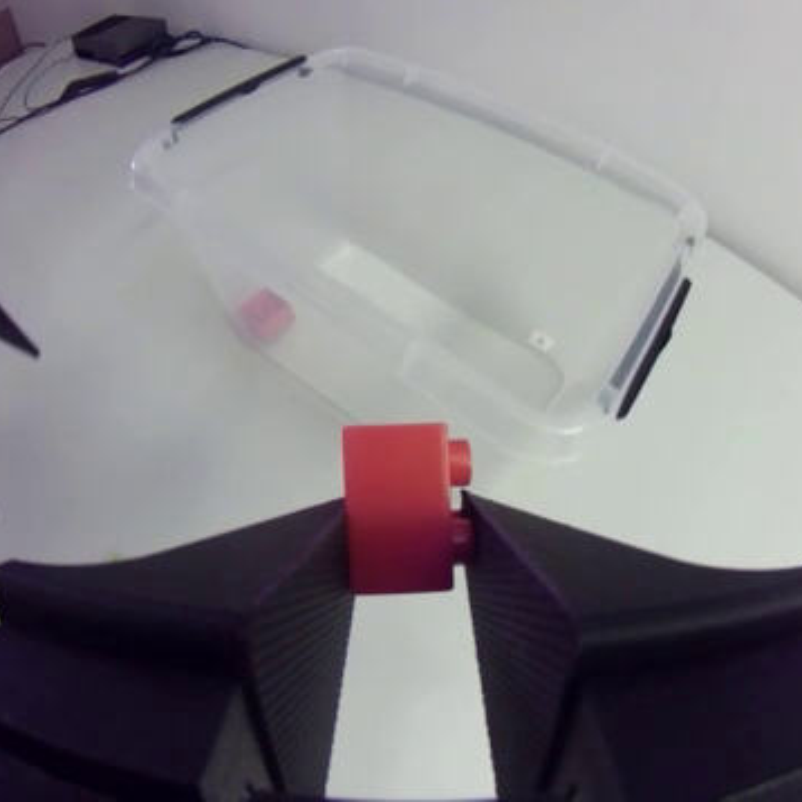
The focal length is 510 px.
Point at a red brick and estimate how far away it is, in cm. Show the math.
Pixel: (402, 509)
Endpoints: (343, 510), (451, 507)
Span in the image = √((451 − 343)² + (510 − 507)²) = 108 px
True span ≈ 2.1 cm
Distance from the camera = focal length × true span / span in the image = 510 × 2.1 / 108 = 9.9 cm
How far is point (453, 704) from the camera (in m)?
0.26
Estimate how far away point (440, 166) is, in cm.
33.5
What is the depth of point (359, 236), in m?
0.44
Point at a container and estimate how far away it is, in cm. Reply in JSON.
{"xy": [420, 243], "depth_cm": 39.6}
